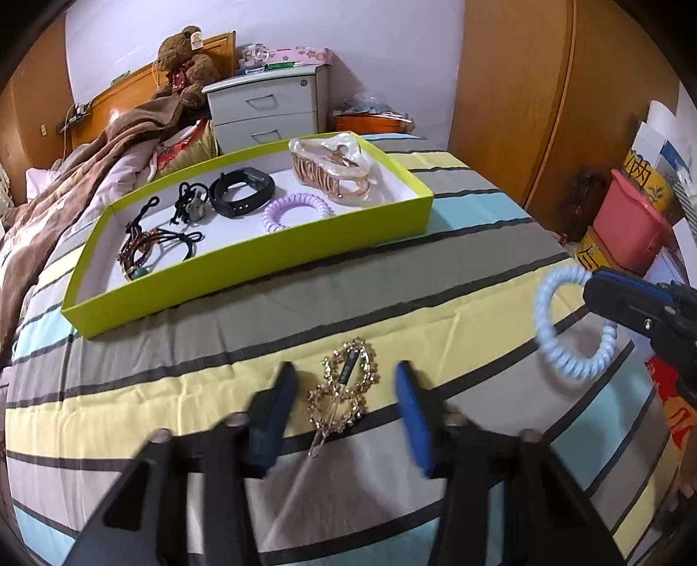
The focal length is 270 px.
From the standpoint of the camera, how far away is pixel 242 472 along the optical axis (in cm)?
5.9

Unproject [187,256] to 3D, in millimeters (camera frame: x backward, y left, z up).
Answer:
(-168, 114, 31)

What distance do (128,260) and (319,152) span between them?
0.624ft

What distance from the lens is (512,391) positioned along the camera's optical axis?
11.6cm

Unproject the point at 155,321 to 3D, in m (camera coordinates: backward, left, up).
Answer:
(-0.141, 0.122, -0.014)

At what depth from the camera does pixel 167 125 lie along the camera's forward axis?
65.9cm

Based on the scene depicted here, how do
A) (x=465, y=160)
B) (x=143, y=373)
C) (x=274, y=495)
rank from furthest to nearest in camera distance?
1. (x=465, y=160)
2. (x=143, y=373)
3. (x=274, y=495)

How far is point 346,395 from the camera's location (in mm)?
119

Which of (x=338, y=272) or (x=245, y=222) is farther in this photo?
(x=245, y=222)

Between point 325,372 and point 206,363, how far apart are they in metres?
0.065

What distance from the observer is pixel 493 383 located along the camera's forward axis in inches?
4.69

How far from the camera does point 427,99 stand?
1002mm

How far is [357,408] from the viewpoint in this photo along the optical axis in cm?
11.5

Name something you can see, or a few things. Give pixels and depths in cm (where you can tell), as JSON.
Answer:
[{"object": "purple coil tie", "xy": [297, 210]}, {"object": "striped bed", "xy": [393, 270], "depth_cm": 16.6}, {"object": "black watch", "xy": [241, 196]}, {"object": "green tray", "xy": [256, 257], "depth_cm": 14.7}, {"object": "gold hair clip", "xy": [344, 389], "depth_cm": 12.1}]

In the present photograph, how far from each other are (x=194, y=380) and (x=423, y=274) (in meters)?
0.148

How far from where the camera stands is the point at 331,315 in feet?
0.480

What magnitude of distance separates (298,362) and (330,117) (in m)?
1.180

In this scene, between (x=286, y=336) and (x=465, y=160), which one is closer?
(x=286, y=336)
